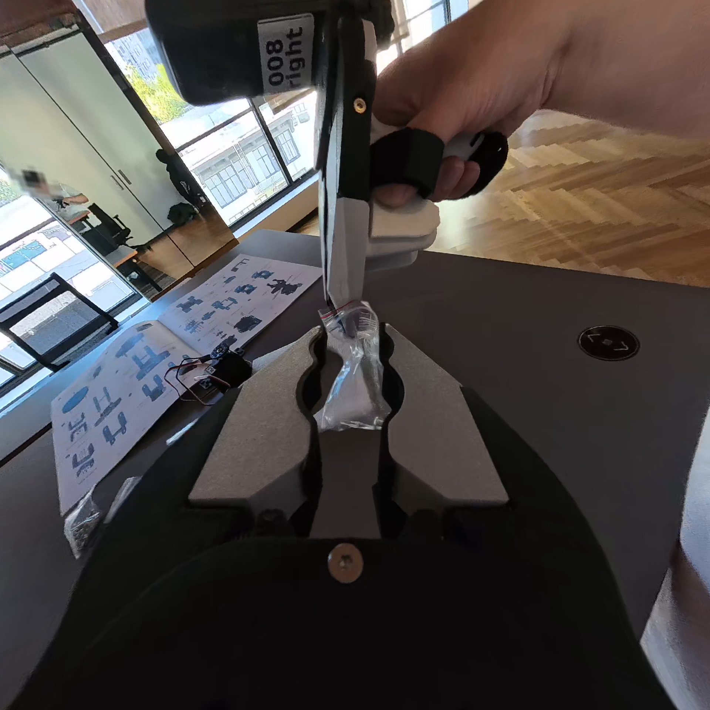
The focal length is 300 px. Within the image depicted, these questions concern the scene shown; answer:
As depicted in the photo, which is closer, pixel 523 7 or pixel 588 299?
pixel 523 7

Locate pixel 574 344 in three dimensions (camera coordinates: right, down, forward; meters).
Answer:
(0.167, -0.008, 0.227)

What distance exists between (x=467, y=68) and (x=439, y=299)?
0.192 meters

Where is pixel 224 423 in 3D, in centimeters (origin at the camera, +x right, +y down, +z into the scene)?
(-3.6, 1.9, 8.2)

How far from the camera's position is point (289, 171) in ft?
12.050

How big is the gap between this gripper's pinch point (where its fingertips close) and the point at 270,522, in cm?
10.6

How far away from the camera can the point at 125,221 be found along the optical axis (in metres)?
2.309

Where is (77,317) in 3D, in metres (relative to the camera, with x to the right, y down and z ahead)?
(-1.782, -0.239, 1.915)

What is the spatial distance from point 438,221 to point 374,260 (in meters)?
0.041

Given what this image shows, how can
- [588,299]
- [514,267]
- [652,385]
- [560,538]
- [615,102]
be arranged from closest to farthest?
[560,538]
[615,102]
[652,385]
[588,299]
[514,267]

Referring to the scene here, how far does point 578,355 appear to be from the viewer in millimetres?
220

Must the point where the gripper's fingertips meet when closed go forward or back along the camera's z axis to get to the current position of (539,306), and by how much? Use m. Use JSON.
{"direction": "forward", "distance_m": 0.109}

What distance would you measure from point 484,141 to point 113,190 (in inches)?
116.56

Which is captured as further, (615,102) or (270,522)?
(615,102)

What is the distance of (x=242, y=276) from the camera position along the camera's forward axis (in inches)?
21.47

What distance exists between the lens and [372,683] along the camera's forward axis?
39mm

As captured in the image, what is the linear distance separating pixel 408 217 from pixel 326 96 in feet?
0.225

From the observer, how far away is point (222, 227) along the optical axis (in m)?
2.757

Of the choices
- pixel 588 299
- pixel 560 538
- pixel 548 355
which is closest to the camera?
pixel 560 538

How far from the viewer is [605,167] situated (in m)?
2.216

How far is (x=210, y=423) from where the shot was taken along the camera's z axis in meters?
0.082

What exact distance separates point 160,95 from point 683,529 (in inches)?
154.32

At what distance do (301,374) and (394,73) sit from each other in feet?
0.553

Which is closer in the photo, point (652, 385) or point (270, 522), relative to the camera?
point (270, 522)

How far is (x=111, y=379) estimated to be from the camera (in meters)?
0.446

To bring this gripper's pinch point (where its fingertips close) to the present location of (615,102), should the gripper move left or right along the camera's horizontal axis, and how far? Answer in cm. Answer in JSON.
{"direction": "right", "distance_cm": 14.5}

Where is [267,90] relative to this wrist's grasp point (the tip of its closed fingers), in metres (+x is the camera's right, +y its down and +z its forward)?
(-0.052, -0.144, 0.026)
